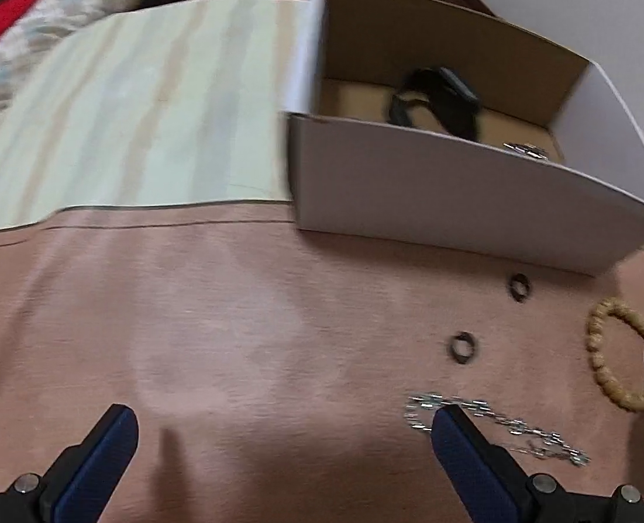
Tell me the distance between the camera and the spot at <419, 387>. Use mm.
133 mm
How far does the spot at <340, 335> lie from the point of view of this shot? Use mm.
140 mm
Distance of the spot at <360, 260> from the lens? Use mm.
154 mm
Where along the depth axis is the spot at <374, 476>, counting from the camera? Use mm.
118 mm
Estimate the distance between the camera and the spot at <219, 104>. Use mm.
191 mm
